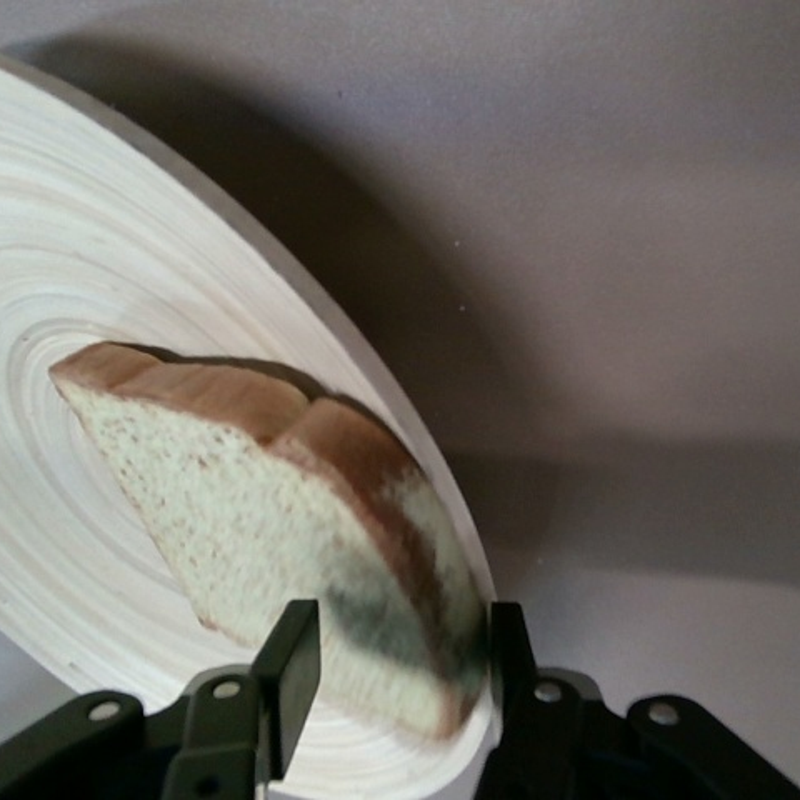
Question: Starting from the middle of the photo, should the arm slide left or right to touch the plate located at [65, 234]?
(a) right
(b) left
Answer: b

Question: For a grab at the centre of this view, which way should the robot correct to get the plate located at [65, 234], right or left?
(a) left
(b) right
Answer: a

